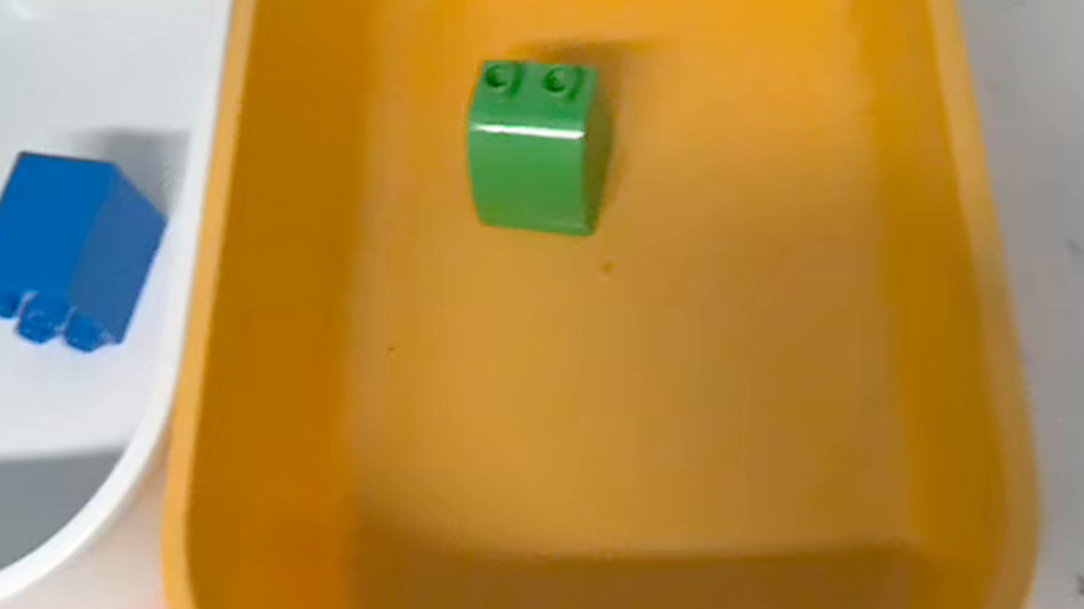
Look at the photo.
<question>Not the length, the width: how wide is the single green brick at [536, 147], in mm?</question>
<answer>It measures about 36 mm.</answer>
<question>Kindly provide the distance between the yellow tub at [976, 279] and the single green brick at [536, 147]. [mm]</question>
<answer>Approximately 117 mm.</answer>
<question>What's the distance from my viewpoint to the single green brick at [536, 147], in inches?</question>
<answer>11.5 in or so.</answer>
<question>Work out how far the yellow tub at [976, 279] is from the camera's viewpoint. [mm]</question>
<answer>It's 213 mm away.</answer>
